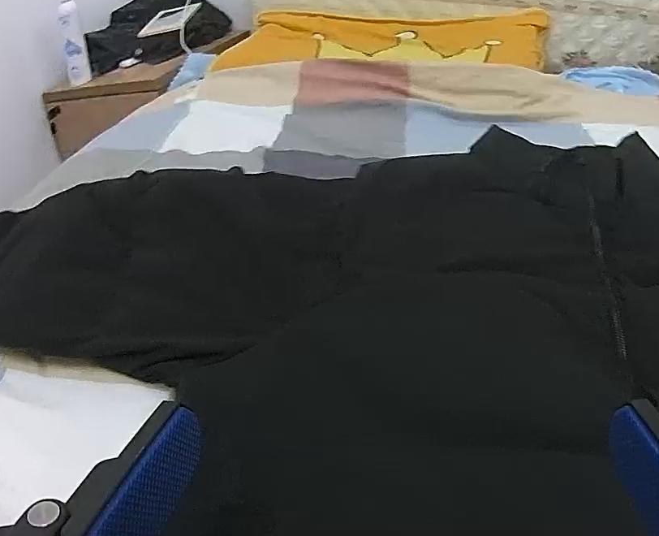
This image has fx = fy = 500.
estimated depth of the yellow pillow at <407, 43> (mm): 817
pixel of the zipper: <610, 294>
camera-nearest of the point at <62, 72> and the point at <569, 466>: point at <569, 466>
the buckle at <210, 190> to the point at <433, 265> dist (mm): No buckle visible.
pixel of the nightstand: <105, 97>
